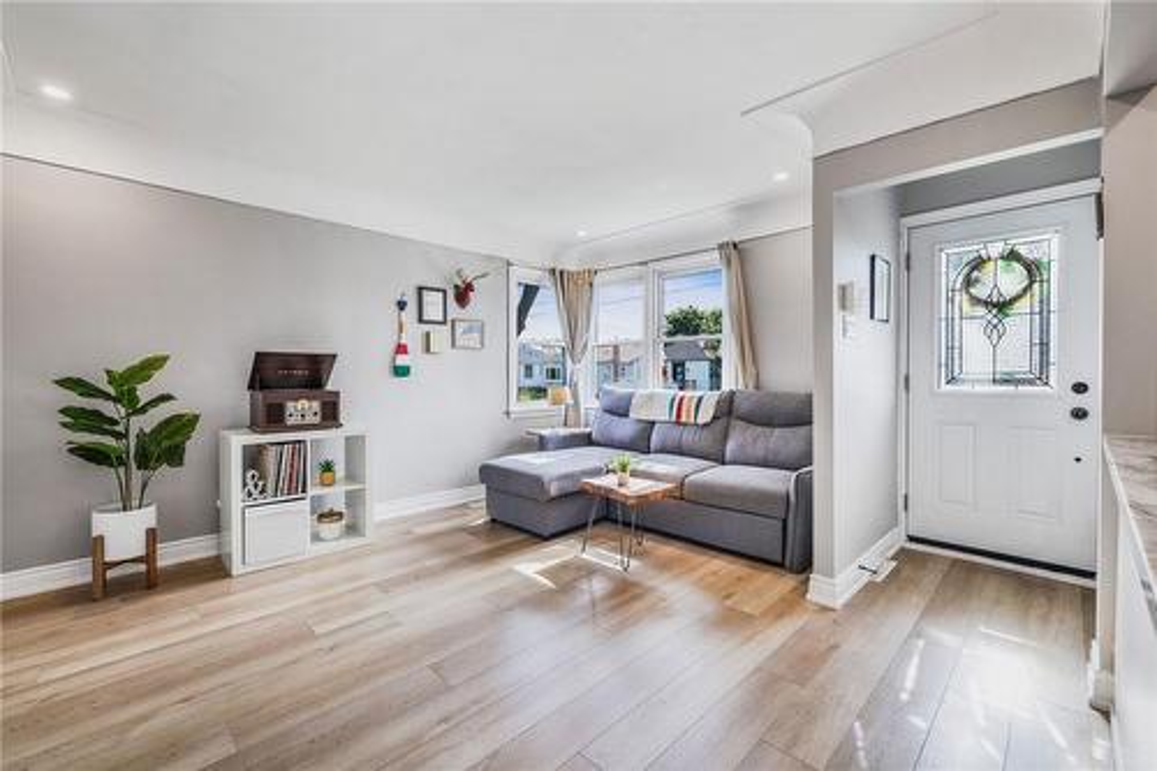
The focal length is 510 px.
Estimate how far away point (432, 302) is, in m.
4.326
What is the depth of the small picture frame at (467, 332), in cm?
459.0
